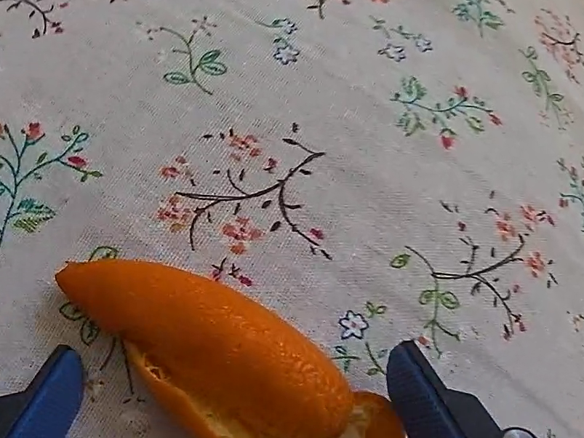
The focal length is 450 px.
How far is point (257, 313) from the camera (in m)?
0.108
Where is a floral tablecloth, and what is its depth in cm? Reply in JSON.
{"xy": [245, 44], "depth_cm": 15.5}
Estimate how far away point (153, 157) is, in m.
0.137
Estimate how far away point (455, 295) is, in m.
0.139
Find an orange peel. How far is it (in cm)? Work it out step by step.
Location: (238, 379)
Edge pixels: (185, 428), (276, 314)
Apparent size = √((276 - 185)² + (428 - 314)²) = 146 px
True size ≈ 3.6 cm
Distance from the camera = focal length × true size / apparent size = 450 × 3.6 / 146 = 11.1 cm
